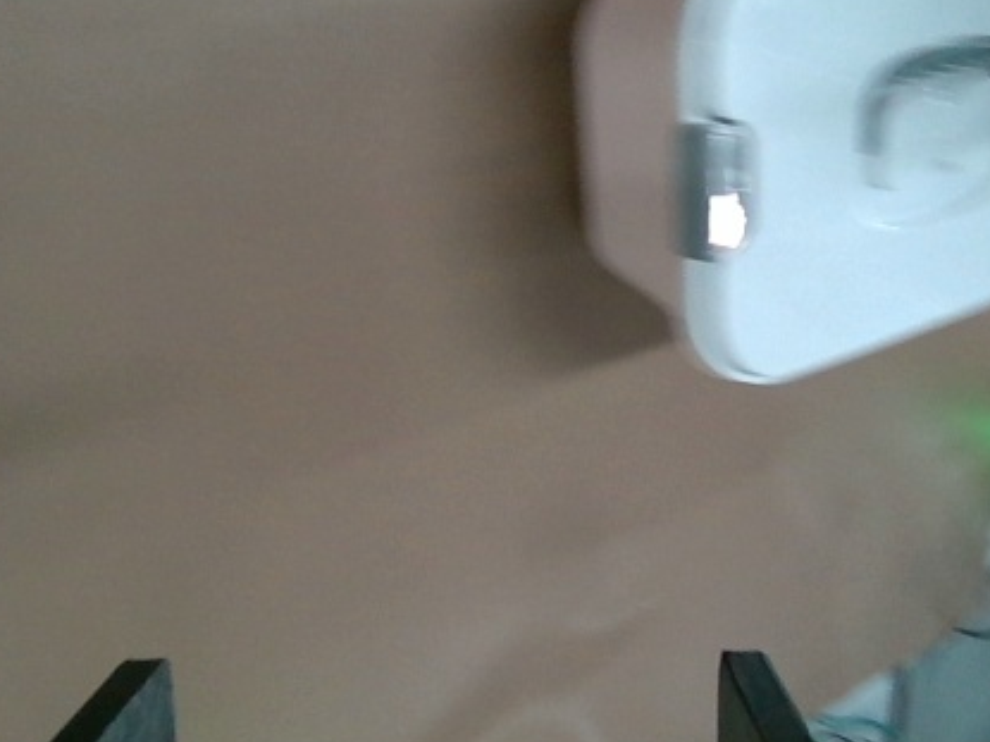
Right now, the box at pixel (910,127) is 16.5 in from the gripper tips.
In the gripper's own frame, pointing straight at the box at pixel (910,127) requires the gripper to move up.
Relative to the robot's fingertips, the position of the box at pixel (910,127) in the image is higher.
